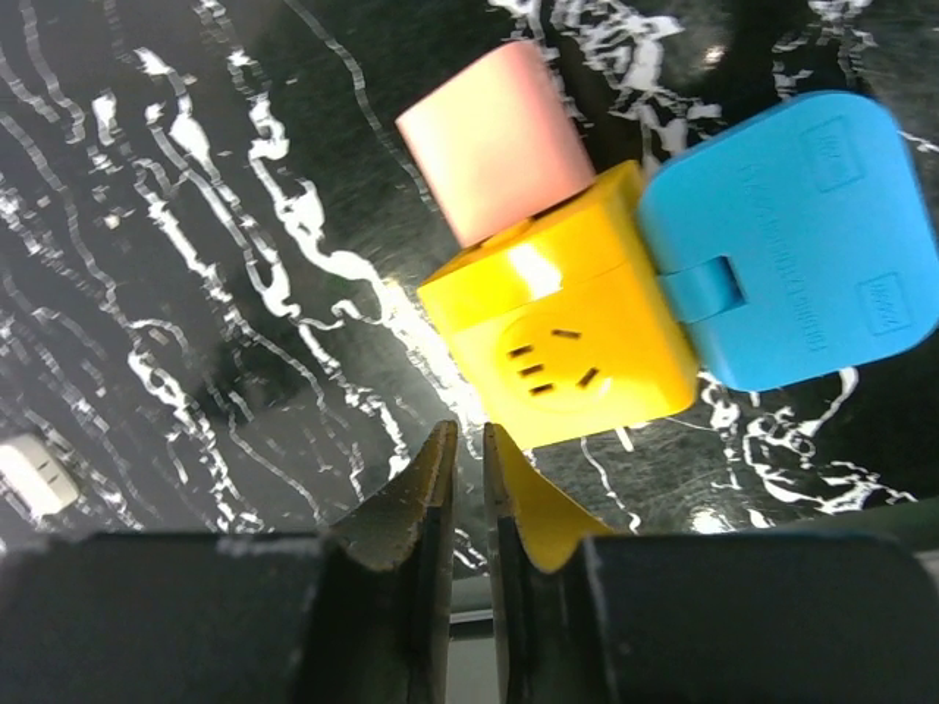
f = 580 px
**Going by the image alone, is the blue plug seen at (793, 242) on the right or the left of the pink plug seen at (492, 140)?**
right

**For the yellow socket seen at (565, 352) to reach the location of the pink plug seen at (492, 140), what distances along the camera's left/right, up/down and forward/back are needed? [cm] No need to be exact. Count right and down and forward as positive.**
-2, -6, +0

**Is a finger opening of 7 cm too small for the pink plug seen at (492, 140)?**
No

